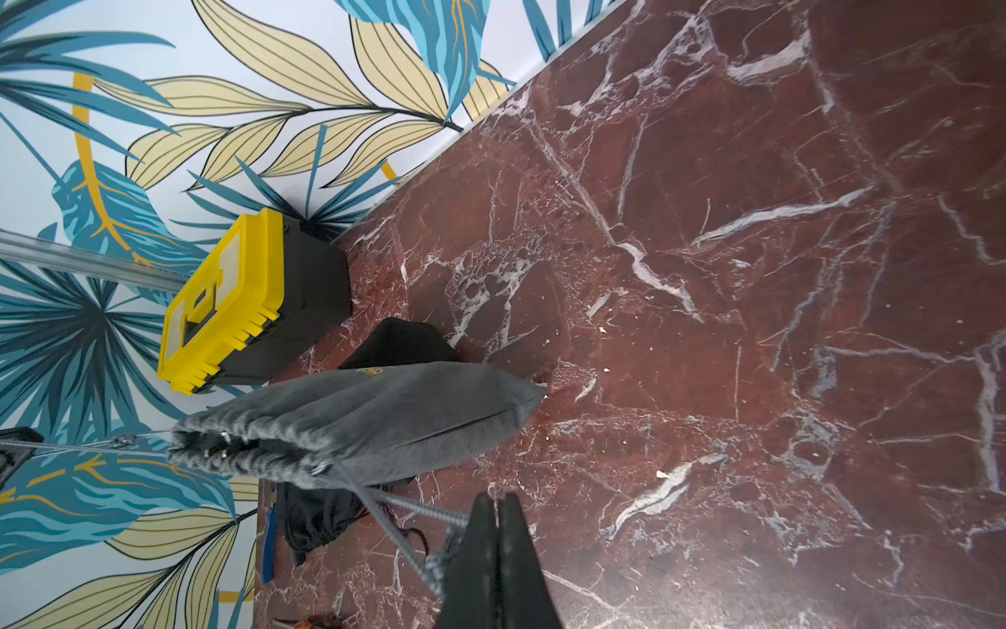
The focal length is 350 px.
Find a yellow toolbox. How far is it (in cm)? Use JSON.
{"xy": [263, 297], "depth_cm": 51.3}
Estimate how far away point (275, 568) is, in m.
0.623
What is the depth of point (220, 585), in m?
0.666
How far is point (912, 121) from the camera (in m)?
0.279
